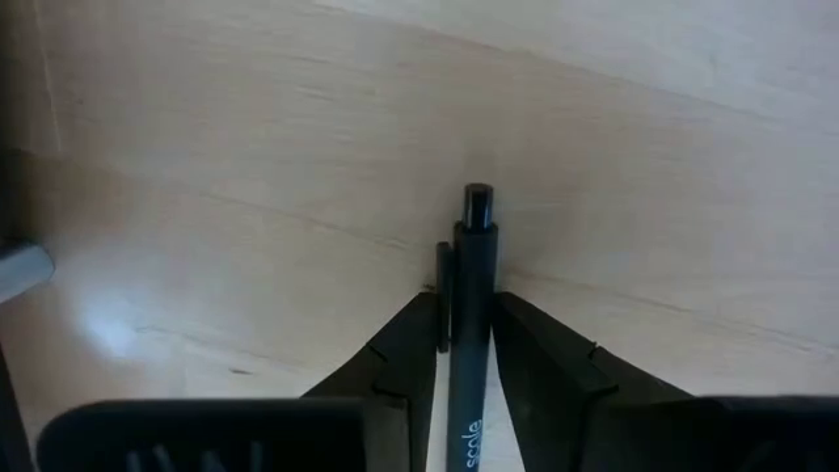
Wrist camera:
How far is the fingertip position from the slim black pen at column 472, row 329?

0.3 inches.

